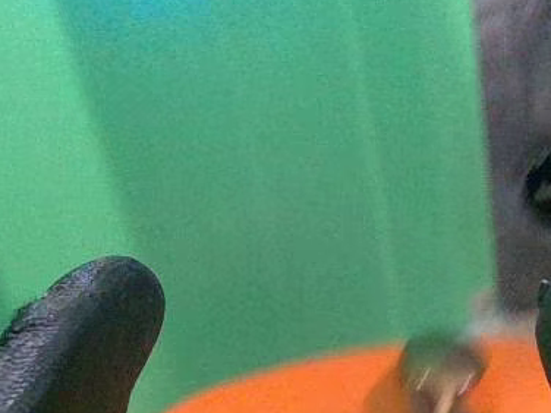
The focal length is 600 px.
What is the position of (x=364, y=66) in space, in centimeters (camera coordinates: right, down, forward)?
(5.6, -8.7, 37.7)

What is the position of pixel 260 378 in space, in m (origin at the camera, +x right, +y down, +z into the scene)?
(-0.008, 0.094, 0.320)

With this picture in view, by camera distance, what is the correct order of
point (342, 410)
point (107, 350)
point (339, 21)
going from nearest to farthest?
point (107, 350)
point (342, 410)
point (339, 21)

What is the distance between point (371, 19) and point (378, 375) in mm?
215

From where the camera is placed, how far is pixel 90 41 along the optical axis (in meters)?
0.344

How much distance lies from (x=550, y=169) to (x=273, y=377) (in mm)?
518

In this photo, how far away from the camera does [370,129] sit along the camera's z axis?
15.13 inches

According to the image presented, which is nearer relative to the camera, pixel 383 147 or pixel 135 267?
pixel 135 267

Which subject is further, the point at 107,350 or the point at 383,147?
the point at 383,147

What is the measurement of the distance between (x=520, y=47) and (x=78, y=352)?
2.416ft

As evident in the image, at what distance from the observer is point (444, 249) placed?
1.347 ft

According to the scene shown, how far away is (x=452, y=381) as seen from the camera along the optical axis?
0.882 ft

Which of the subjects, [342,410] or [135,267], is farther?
[342,410]

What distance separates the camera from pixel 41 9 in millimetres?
337

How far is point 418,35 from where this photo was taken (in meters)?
0.381

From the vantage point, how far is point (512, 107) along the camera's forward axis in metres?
0.697

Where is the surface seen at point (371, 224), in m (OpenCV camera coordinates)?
(0.064, 0.013, 0.396)

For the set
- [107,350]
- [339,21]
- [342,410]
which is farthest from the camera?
[339,21]

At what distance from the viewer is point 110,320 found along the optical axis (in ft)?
0.263

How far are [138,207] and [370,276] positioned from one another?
0.521 feet

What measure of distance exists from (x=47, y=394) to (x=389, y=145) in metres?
0.345

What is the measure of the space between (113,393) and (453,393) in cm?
21.6

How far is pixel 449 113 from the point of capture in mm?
394
